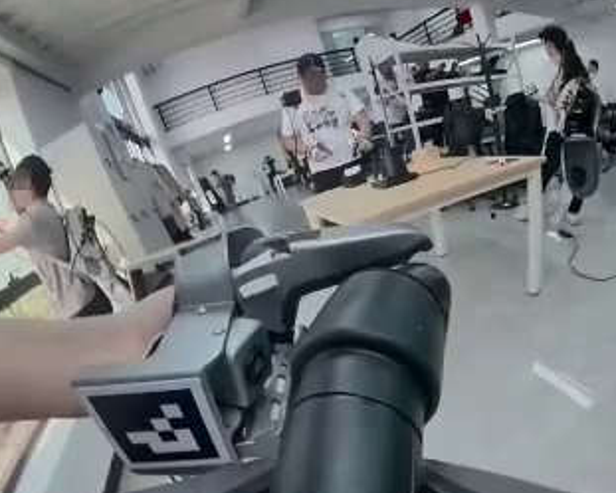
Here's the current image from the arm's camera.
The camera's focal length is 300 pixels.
1. Depth estimate for the spot at pixel 613,193, please. Give it in m. Leave out the unit.
2.24
2. Give me the depth of the spot at pixel 561,115. Give it in m. Leave out the unit.
1.66
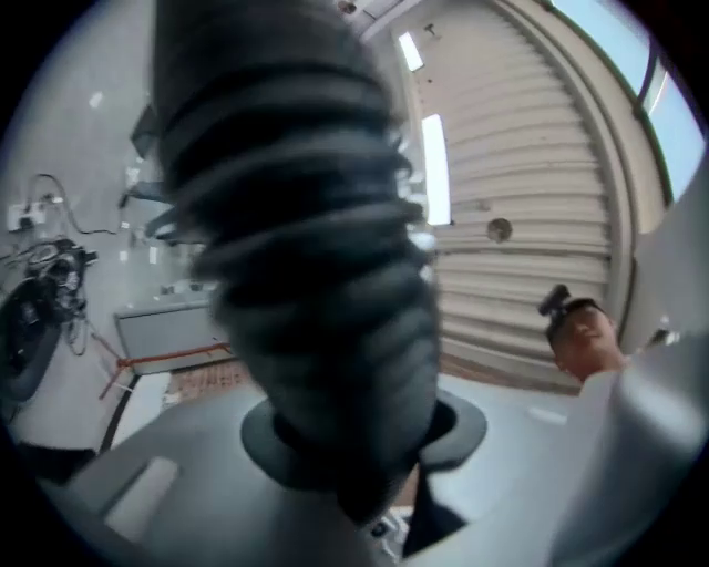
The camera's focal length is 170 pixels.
3. Depth estimate for the spot at pixel 475,296, please. Give it in m. Leave out the unit.
1.45
4. Give me the depth of the spot at pixel 232,371. Give it in m. Leave out the unit.
1.08
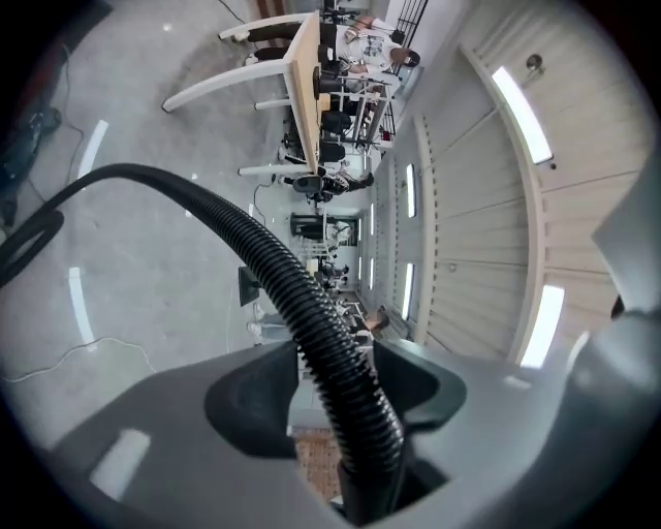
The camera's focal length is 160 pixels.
5. Depth estimate for the spot at pixel 429,272, please. Give it in m. Leave out the unit.
2.71
6. Give me the depth of the spot at pixel 413,197. Give it in m. Leave out the unit.
2.77
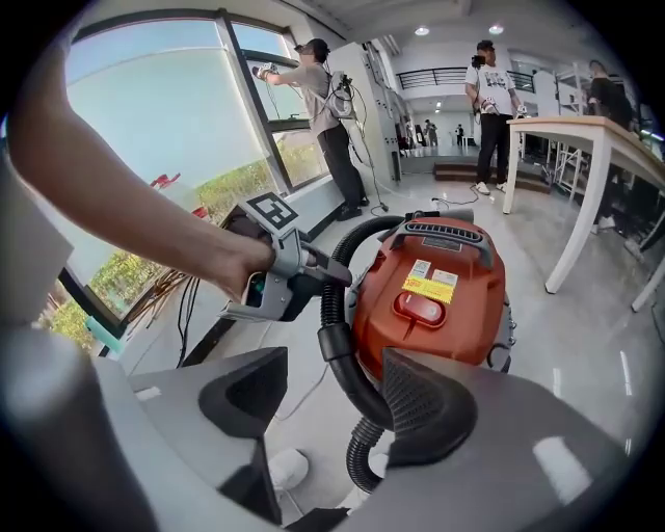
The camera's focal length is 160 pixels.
7. Depth estimate for the spot at pixel 297,198, please. Give it in m. Leave out the unit.
1.12
8. Give me the depth of the spot at pixel 369,187. Give it in m. Leave out the unit.
1.75
